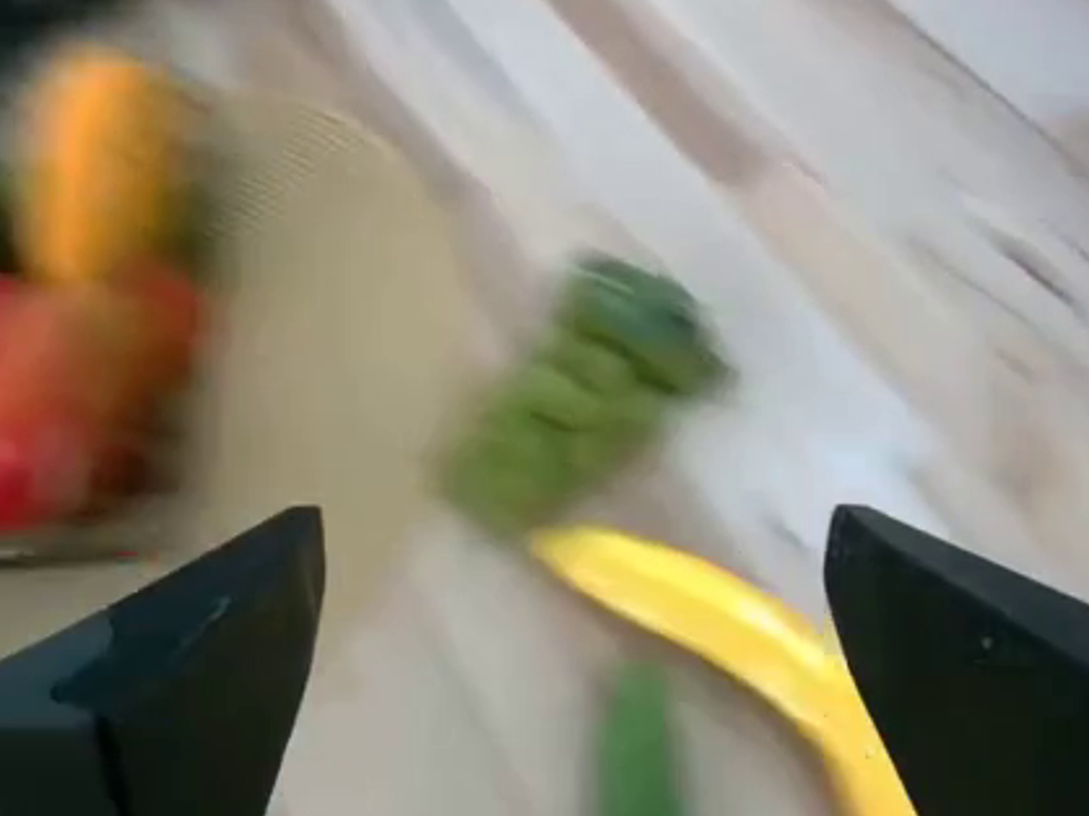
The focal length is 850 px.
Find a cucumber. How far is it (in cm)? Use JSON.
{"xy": [638, 786], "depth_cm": 30.1}
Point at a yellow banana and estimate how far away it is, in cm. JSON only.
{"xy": [651, 580], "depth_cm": 32.5}
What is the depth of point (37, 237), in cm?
35.9
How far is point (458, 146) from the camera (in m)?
0.46
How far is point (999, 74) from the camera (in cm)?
39.3
